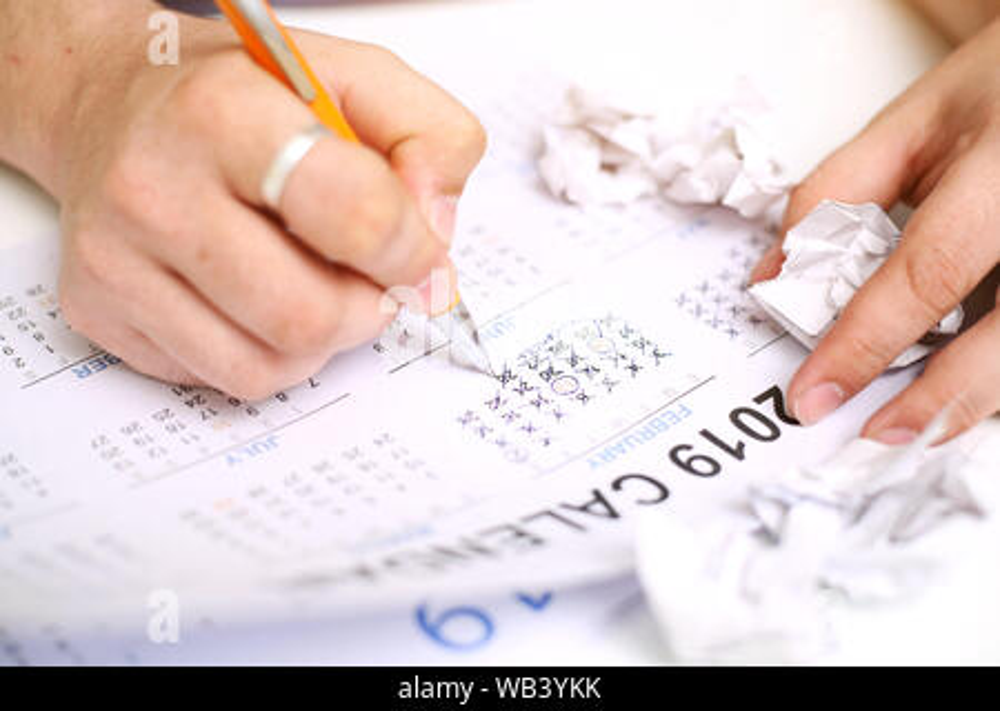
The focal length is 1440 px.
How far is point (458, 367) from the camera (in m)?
0.376
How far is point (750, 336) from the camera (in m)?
0.388
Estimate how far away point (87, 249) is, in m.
0.346
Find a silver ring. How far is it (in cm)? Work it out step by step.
Position in the image: (290, 163)
Opposite edges: (265, 203), (316, 125)
Size in the image = sqrt((316 - 265)^2 + (203 - 125)^2) = 93 px
True size: about 2.0 cm
Distance = focal length * true size / size in the image = 1440 * 2.0 / 93 = 31.0 cm
